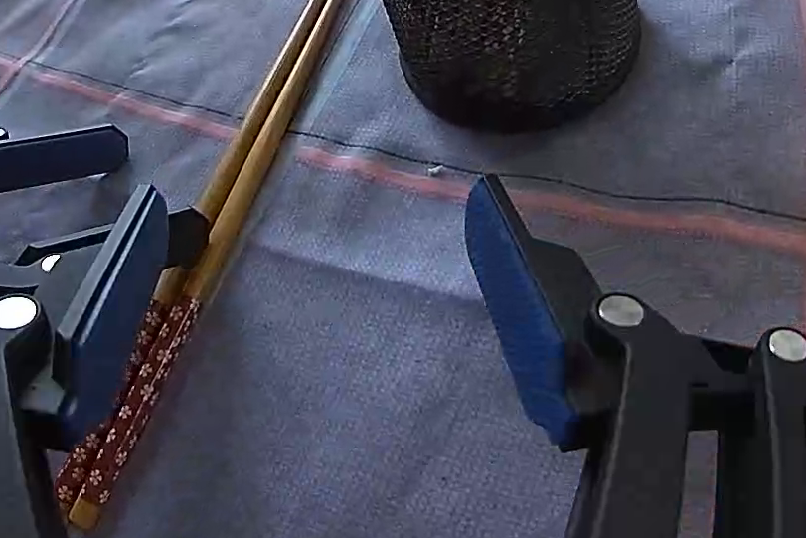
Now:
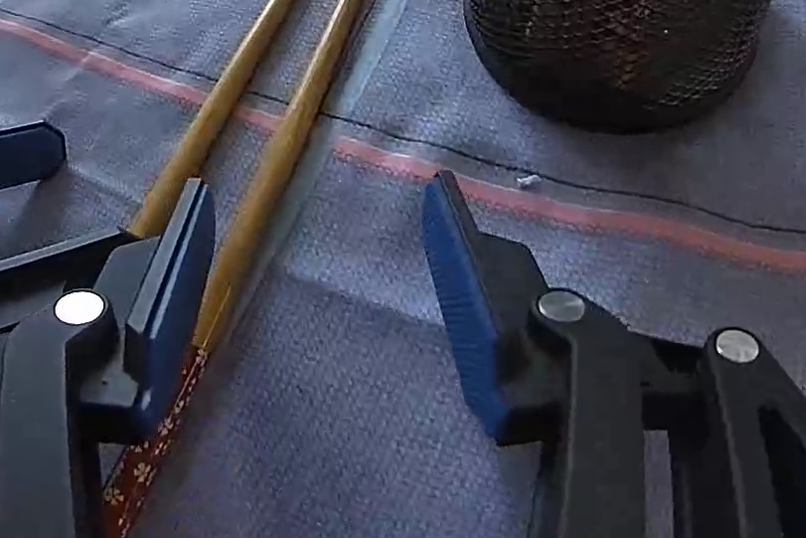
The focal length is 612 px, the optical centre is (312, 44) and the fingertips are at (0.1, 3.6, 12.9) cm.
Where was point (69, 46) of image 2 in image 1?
[100, 92]
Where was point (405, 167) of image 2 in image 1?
[347, 165]
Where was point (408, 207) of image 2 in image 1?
[347, 194]
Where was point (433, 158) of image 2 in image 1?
[367, 157]
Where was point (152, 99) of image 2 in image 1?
[165, 128]
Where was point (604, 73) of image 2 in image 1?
[491, 87]
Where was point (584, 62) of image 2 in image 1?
[474, 80]
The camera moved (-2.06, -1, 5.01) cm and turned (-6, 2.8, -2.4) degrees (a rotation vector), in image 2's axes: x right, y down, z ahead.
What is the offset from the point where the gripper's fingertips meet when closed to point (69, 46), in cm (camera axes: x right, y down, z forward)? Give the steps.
Match in image 1: (100, 92)
Lens distortion: too large to triangulate
Depth by eye ≈ 19.6 cm
Right of the camera ≈ -8.2 cm
Down from the camera ≈ 0.1 cm
From the fingertips = (right, down, depth) - fingertips = (-8.2, 0.1, 19.6) - (0.1, 3.6, 12.9) = (-8.3, -3.5, 6.7) cm
Between the fingers? no
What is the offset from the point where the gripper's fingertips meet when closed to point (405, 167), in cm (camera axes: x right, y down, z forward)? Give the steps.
Match in image 1: (347, 165)
Lens distortion: small
Without the rotation = (347, 165) rotated by (6, -2.8, 2.4) degrees = (313, 100)
Parallax in x = 313 - 405 = -92 px
Pixels from centre = 313 - 312 = 1 px
Depth = (focal length * move right - pixels from centre * move ahead) / parallax = (612 * (-2.06) - 1 * 5.01) / (-92) = (-1260.72 - 5.01) / (-92) = -1265.73 / (-92) = 13.8 cm
Right of the camera = (x - centre x) * depth / focal length = (405 - 312) * 13.8 / 612 = 2.1 cm
Down from the camera = (y - centre y) * depth / focal length = (167 - 44) * 13.8 / 612 = 2.8 cm
From the fingertips = (right, down, depth) - fingertips = (2.1, 2.8, 13.8) - (0.1, 3.6, 12.9) = (2.0, -0.8, 0.9) cm
Between the fingers? maybe
